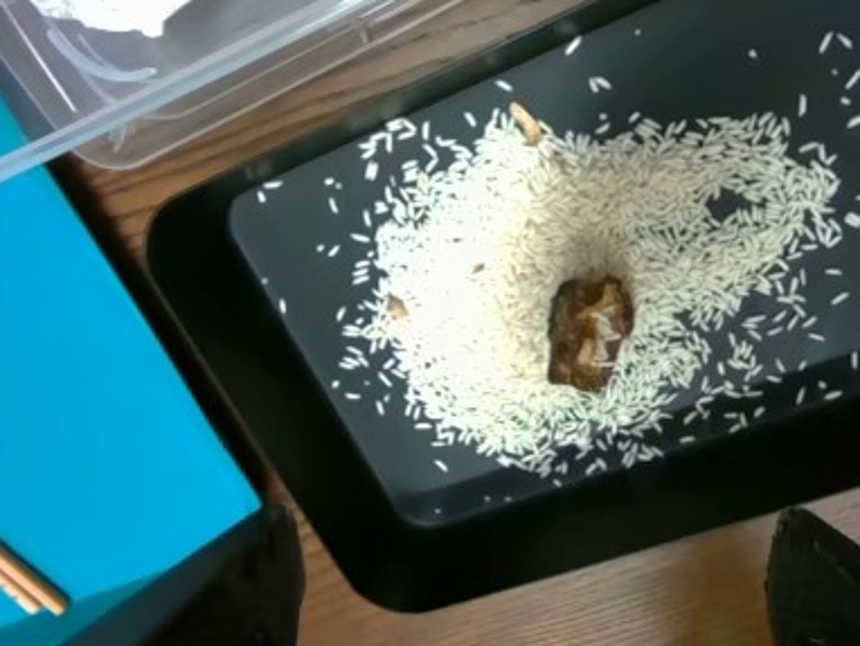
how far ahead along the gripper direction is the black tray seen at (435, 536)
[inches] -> About 6.8 in.
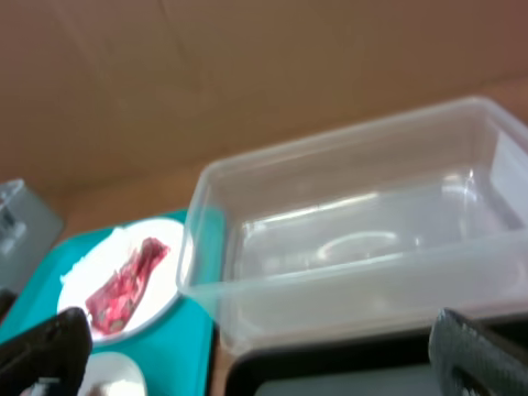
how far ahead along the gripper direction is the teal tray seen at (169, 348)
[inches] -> About 8.0 in.
